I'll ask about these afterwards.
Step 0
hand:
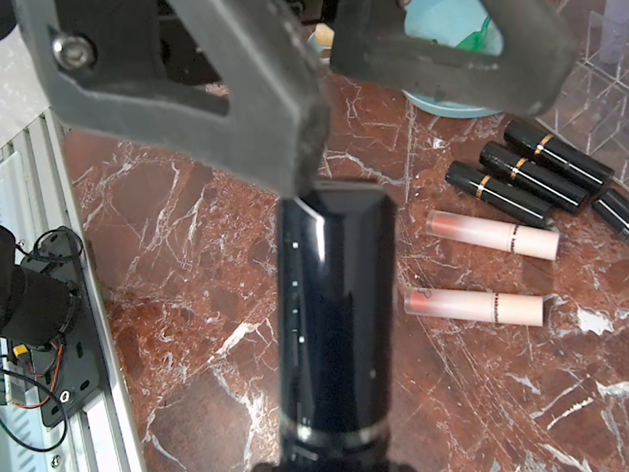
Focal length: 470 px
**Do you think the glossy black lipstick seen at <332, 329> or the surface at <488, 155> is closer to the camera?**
the glossy black lipstick seen at <332, 329>

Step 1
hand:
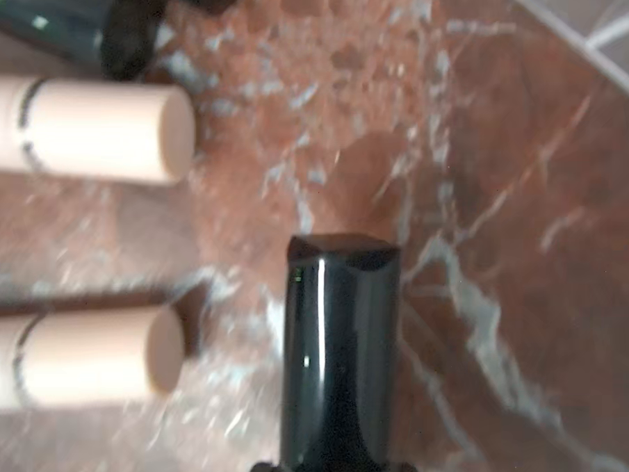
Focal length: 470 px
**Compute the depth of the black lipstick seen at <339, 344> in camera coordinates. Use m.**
0.075 metres

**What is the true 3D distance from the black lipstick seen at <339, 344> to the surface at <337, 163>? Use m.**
0.042 metres

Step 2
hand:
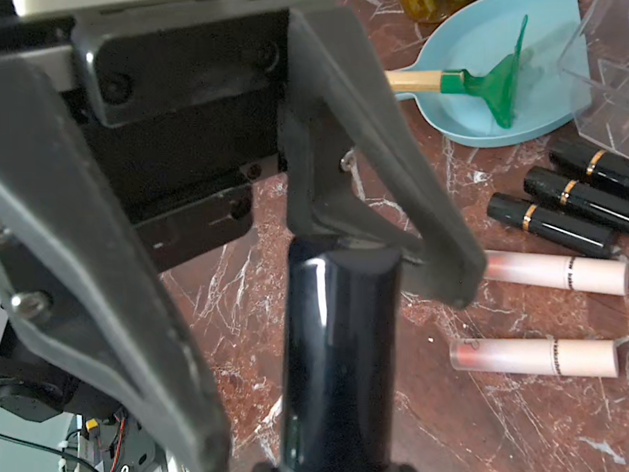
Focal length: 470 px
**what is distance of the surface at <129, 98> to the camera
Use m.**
0.109 metres

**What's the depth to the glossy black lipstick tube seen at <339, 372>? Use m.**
0.076 metres

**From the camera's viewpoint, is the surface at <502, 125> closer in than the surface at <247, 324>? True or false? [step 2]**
true

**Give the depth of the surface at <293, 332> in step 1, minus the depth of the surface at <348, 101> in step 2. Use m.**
-0.034 metres

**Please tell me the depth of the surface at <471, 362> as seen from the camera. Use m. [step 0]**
0.322 metres

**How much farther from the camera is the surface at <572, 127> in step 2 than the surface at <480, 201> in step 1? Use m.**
0.232 metres

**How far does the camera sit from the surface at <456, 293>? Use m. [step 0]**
0.328 metres

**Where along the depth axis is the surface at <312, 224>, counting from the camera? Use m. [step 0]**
0.072 metres

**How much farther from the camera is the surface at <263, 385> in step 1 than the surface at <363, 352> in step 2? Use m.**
0.037 metres

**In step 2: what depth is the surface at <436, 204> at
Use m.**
0.102 metres

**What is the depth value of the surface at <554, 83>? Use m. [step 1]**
0.095 metres

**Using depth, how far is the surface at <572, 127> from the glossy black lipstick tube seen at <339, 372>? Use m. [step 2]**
0.329 metres

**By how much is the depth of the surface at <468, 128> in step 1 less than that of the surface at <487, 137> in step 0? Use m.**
0.279 metres

